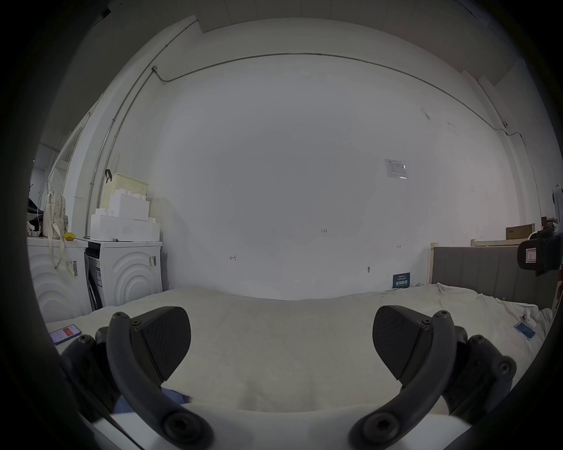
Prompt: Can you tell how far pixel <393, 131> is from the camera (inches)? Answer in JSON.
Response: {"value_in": 45.3}

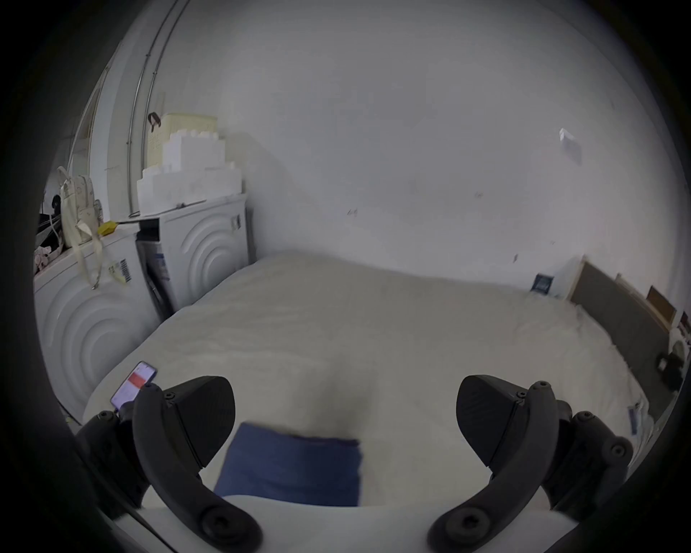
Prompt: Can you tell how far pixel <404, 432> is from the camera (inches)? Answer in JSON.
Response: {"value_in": 12.7}

